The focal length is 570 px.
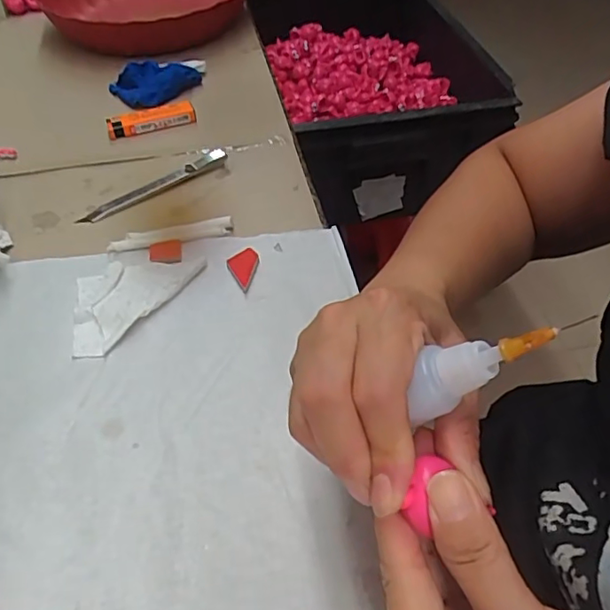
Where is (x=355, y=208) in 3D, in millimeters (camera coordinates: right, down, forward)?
(69, -133, 779)

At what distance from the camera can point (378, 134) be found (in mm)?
682

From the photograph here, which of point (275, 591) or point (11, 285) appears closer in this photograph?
point (275, 591)

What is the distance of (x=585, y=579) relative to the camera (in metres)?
0.236

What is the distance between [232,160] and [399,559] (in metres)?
0.376

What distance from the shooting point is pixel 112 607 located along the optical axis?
0.256 m

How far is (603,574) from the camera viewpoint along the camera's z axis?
0.746 ft

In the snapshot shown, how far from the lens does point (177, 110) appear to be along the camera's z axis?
524 millimetres

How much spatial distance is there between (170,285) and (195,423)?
0.356 ft

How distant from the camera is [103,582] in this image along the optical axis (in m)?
0.263

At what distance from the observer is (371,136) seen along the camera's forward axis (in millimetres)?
684

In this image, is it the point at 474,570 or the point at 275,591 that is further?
the point at 275,591

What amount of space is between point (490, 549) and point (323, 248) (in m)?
0.270

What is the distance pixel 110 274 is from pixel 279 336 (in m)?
0.130

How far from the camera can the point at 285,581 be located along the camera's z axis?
261 mm

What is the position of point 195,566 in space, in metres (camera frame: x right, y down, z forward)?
(-0.051, 0.123, 0.266)

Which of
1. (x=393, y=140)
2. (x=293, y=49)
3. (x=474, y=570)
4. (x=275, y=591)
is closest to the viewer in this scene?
(x=474, y=570)

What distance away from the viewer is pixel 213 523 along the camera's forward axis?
0.278 metres

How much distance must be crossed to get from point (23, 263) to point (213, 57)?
334 millimetres

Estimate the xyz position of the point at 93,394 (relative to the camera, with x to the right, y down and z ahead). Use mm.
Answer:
(-124, 53, 330)

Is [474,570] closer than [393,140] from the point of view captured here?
Yes

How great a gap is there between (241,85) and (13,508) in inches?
18.11

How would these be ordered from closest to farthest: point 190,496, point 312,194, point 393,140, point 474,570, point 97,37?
point 474,570 < point 190,496 < point 312,194 < point 97,37 < point 393,140
